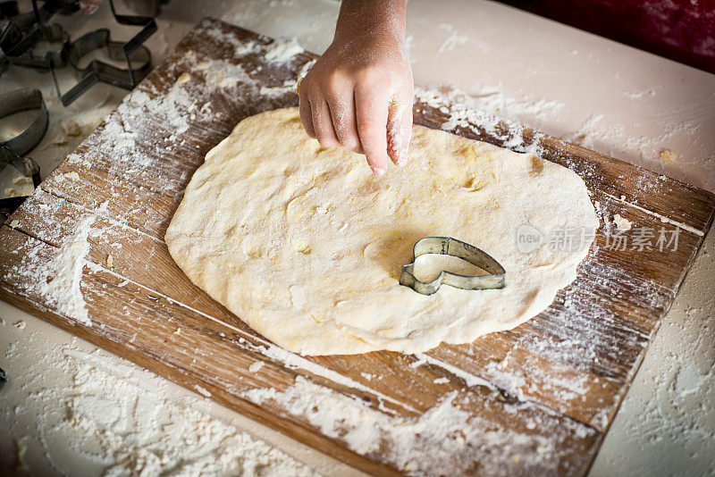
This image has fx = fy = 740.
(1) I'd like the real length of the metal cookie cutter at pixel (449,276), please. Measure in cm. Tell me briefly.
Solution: It's about 6.6 cm long.
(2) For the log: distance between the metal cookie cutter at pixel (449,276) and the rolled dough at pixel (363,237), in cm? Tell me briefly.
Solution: Approximately 6.6 cm.
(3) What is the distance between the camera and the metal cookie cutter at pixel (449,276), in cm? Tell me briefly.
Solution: 47.4 cm, roughly.
